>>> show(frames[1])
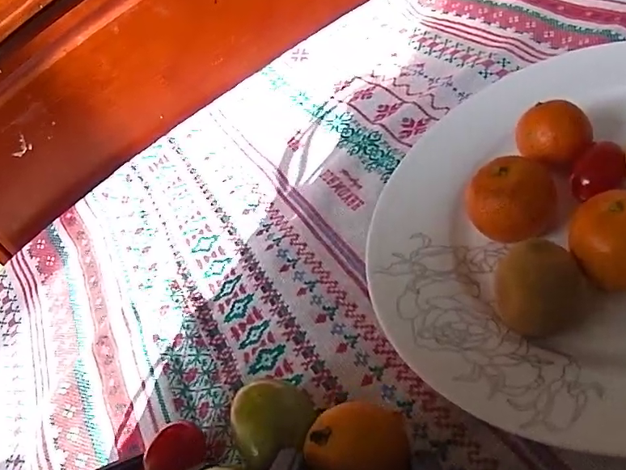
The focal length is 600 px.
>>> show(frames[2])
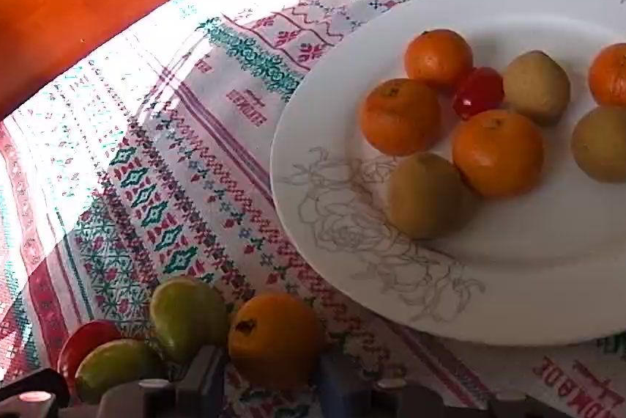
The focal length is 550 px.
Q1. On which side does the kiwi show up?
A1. right

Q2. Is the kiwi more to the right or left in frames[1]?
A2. right

